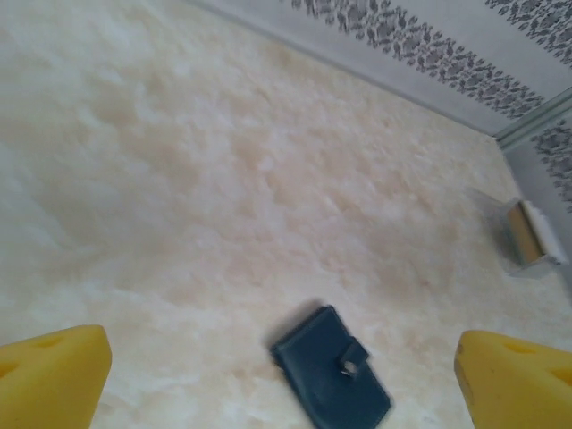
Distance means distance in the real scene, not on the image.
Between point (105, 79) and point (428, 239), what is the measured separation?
427mm

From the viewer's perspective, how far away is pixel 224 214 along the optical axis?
1.081 feet

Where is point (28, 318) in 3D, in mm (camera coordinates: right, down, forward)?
(-160, 64, 221)

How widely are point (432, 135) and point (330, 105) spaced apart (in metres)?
0.23

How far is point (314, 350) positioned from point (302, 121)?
280 millimetres

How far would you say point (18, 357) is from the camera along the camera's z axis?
0.236 feet

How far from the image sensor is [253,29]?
49.1cm

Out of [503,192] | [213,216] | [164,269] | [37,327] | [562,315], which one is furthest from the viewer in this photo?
[503,192]

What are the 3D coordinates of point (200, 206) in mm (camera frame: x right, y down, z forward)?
(-72, -10, 320)

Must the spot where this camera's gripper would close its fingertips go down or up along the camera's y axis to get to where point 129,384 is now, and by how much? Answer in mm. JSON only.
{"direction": "down", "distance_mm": 78}

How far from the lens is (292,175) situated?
397 mm

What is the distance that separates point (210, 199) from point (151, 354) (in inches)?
5.59

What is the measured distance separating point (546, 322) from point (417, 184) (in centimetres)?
29.9

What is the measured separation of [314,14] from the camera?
510 mm

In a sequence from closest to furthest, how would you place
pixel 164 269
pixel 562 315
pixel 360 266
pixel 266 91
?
1. pixel 164 269
2. pixel 360 266
3. pixel 266 91
4. pixel 562 315

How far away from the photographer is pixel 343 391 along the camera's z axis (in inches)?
11.49

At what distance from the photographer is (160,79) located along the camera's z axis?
36.2cm

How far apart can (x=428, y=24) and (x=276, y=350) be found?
1.786 feet

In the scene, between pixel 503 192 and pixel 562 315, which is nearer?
pixel 562 315

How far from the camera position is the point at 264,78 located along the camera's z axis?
44.9 centimetres

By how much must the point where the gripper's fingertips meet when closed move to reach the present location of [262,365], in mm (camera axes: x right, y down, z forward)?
(-15, 86, 191)

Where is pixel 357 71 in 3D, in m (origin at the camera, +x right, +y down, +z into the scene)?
(0.131, -0.247, 0.590)

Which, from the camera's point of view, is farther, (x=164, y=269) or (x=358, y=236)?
(x=358, y=236)

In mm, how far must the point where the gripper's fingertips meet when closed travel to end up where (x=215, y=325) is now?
200

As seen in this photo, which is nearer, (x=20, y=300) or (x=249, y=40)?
(x=20, y=300)

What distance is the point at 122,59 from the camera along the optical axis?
0.35 meters

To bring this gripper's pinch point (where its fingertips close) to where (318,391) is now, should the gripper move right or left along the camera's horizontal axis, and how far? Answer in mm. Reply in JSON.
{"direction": "right", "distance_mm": 30}
